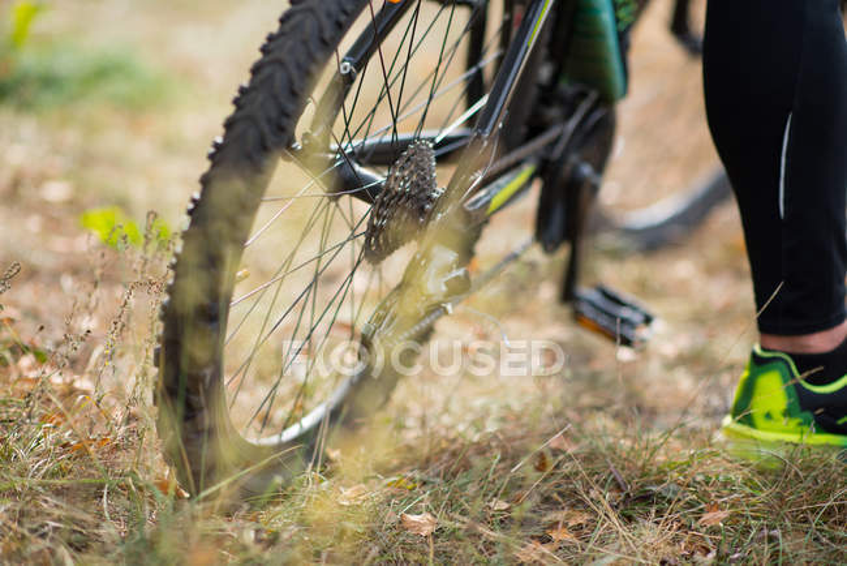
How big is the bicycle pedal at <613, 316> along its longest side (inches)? 4.2 in
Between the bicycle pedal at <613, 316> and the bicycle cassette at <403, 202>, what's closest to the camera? The bicycle cassette
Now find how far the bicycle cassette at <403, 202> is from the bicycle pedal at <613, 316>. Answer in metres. 0.477 m
